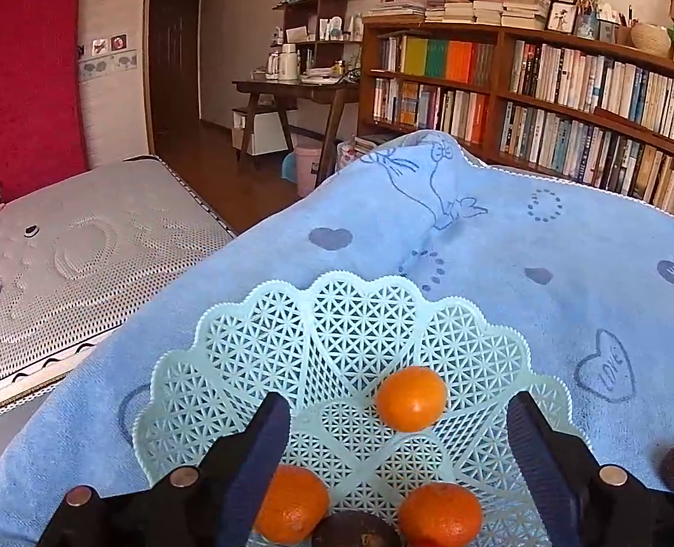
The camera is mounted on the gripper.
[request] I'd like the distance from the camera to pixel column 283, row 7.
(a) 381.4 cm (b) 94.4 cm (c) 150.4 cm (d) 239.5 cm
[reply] d
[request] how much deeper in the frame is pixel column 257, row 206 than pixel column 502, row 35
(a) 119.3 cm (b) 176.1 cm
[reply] a
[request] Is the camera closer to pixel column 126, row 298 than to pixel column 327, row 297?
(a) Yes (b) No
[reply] b
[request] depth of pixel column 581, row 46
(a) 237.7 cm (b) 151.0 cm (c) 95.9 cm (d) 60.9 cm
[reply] c
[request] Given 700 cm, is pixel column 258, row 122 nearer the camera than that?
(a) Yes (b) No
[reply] a
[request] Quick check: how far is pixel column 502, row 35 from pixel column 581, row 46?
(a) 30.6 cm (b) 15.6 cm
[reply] a
